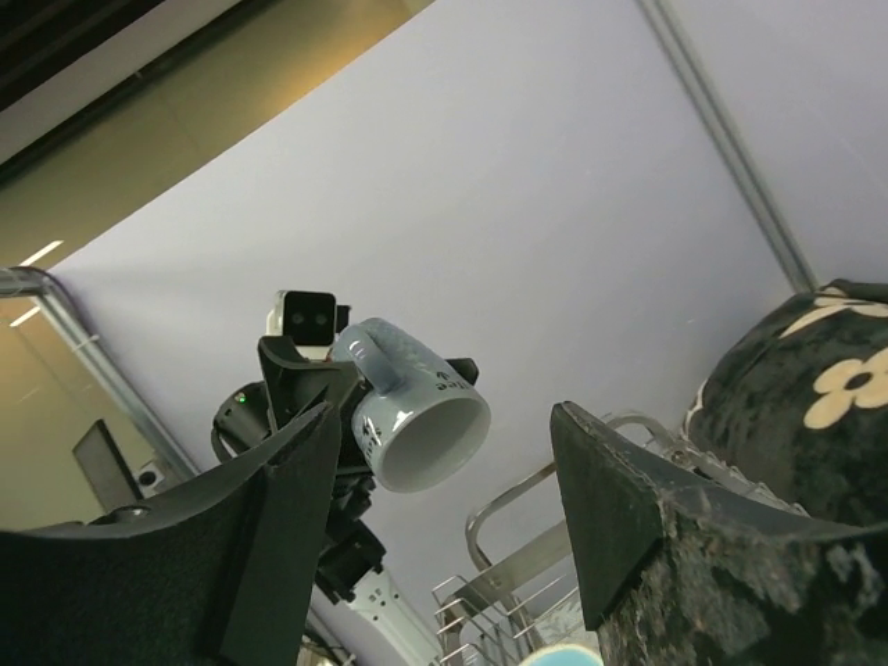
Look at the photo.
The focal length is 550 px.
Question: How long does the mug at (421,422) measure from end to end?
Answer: 10.1 cm

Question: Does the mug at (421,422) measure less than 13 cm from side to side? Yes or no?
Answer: Yes

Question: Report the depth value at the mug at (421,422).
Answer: 27.9 cm

